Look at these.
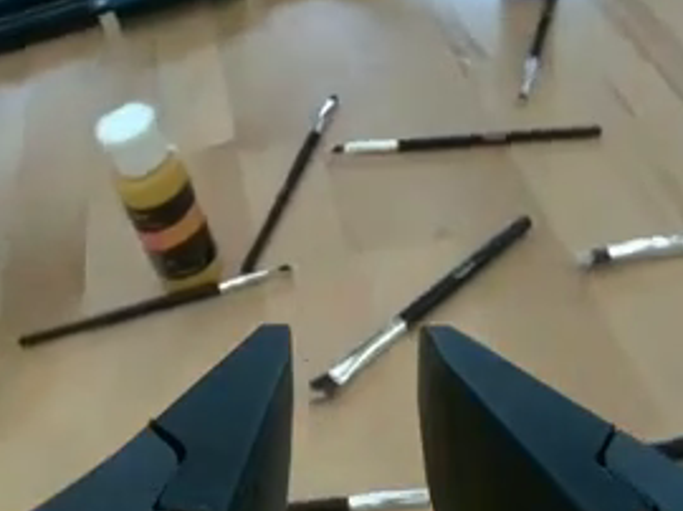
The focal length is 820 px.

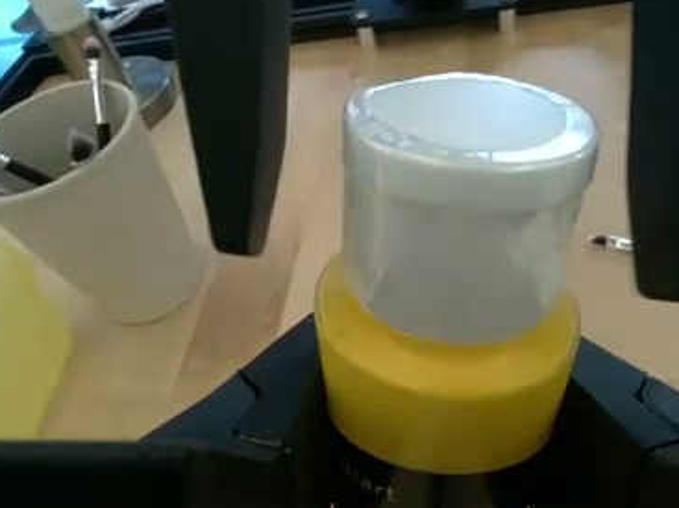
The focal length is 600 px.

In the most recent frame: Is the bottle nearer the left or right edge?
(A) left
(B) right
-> B
